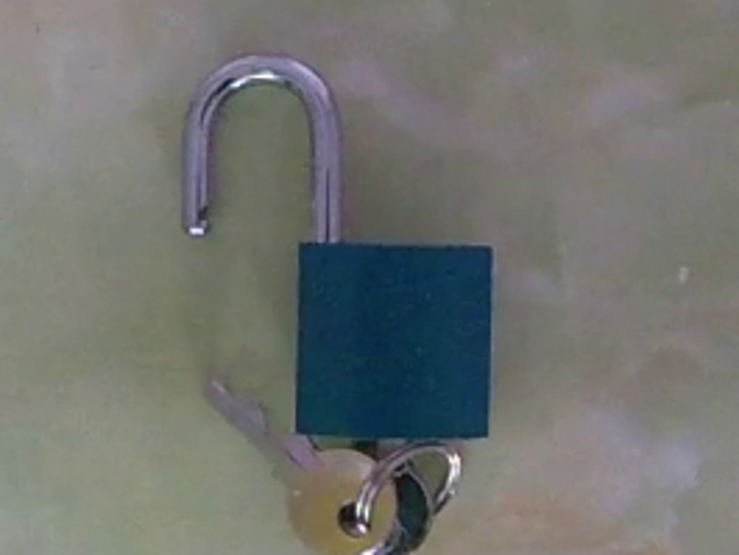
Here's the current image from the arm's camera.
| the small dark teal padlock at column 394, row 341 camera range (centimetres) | 13.7 |
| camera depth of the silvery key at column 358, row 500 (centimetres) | 14.1 |
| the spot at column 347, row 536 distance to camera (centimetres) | 14.1 |
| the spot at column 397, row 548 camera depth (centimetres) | 14.4 |
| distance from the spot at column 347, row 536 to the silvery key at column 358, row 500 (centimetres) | 0.5 |
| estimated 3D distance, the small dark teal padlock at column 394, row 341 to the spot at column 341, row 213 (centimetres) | 2.0 |
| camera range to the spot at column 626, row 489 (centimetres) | 15.0 |
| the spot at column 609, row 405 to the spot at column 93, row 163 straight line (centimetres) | 7.6 |
